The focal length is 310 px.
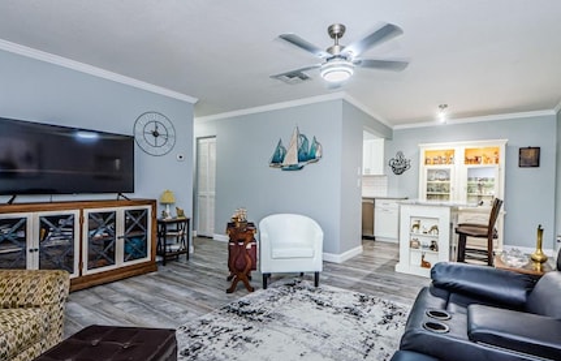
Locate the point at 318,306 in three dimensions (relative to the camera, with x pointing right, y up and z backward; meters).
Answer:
(0.36, -1.18, -2.85)

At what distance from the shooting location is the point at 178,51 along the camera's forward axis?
10.4 feet

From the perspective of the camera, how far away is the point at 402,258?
4.10 m

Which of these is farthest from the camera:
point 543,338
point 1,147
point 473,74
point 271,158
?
point 271,158

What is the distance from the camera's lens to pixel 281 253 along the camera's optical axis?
334 centimetres

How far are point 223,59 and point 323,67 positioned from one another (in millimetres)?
1428

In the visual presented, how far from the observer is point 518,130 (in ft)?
17.5

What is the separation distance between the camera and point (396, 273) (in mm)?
3993

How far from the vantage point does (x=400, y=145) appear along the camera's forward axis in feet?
21.3

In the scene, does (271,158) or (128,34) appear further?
(271,158)

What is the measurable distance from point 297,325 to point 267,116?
3.52 metres

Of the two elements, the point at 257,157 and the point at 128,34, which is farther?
the point at 257,157

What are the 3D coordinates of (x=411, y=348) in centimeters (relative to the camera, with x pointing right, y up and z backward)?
(55, -70, -126)

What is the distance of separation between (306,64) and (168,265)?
3.17 m

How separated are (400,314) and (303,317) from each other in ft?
2.81

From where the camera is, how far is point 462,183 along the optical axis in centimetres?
570

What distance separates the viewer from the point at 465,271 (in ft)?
6.31

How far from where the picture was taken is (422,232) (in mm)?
4031

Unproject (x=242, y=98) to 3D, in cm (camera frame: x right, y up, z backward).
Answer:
(-57, 126, -482)

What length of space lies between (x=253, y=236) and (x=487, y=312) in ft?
7.85

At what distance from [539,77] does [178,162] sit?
4829 millimetres

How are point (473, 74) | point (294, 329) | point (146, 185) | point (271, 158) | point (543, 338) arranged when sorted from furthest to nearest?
point (271, 158)
point (146, 185)
point (473, 74)
point (294, 329)
point (543, 338)
